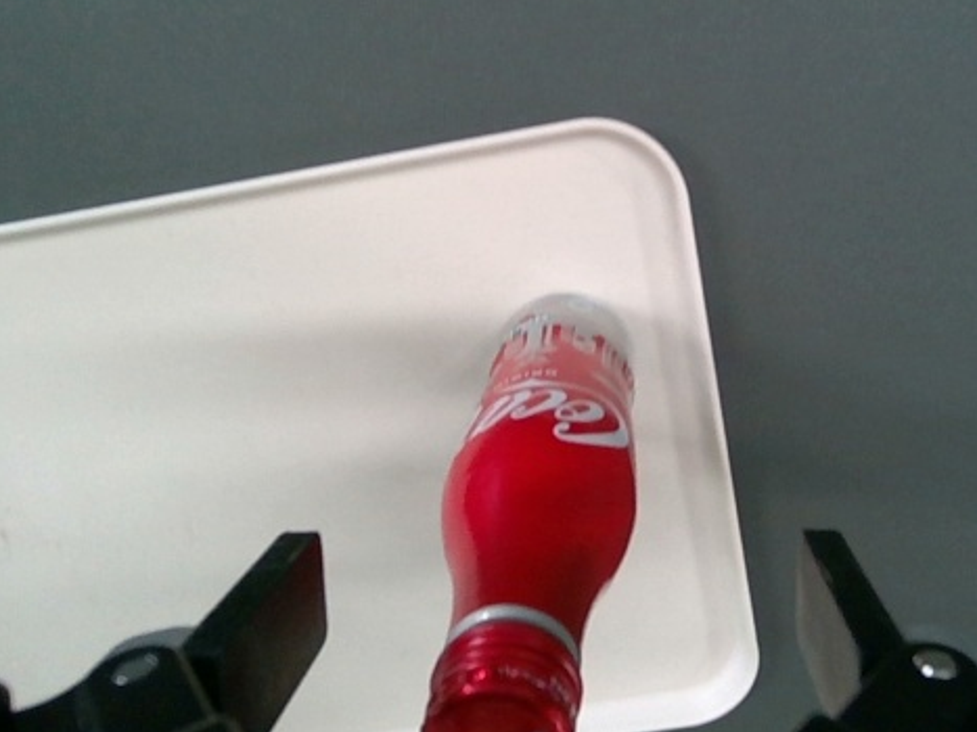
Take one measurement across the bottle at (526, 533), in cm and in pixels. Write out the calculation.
Physical span ≈ 4.2 cm
Edges: (442, 526), (625, 543)
Span in pixels = √((625 - 442)² + (543 - 526)²) = 184 px
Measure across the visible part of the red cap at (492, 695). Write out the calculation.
Physical span ≈ 2.5 cm
Edges: (432, 695), (580, 695)
Span in pixels = 580 - 432 = 148 px
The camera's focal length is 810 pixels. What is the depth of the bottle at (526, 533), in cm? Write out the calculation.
Distance = focal length · physical span / span in pixels = 810 · 4.2 / 184 = 18.5 cm
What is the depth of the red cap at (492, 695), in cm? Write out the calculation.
Distance = focal length · physical span / span in pixels = 810 · 2.5 / 148 = 13.7 cm
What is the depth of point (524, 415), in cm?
20.0
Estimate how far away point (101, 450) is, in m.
0.320
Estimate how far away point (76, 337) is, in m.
0.308
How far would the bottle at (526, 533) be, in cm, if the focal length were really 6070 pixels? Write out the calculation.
Distance = focal length · physical span / span in pixels = 6070 · 4.2 / 184 = 138.6 cm
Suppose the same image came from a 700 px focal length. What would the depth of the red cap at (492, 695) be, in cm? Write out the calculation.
Distance = focal length · physical span / span in pixels = 700 · 2.5 / 148 = 11.8 cm
